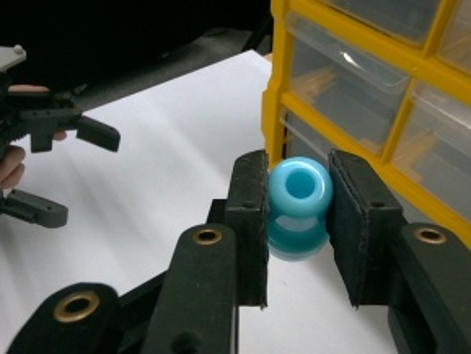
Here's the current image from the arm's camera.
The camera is 0.323 m above the table.
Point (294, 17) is 0.197 m above the table.
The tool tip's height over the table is 0.237 m.
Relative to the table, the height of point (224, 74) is 0.000 m.
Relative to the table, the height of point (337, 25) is 0.207 m.
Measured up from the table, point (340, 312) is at 0.000 m.
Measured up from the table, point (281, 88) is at 0.125 m.
